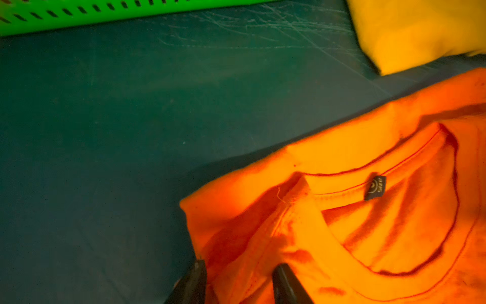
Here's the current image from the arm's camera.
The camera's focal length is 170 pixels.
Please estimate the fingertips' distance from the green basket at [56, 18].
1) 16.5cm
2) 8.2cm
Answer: 1)
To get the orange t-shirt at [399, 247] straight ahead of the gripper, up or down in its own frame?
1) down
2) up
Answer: 1)
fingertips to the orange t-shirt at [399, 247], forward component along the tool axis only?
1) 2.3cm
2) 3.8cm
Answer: 1)
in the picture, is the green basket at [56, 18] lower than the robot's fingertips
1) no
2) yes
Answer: 1)
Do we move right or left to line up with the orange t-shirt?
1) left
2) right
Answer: 2)
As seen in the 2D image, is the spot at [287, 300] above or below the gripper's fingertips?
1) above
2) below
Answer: 2)
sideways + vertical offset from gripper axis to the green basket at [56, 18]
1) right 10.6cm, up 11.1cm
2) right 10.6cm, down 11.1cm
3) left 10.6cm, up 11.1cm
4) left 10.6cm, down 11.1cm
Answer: 3)
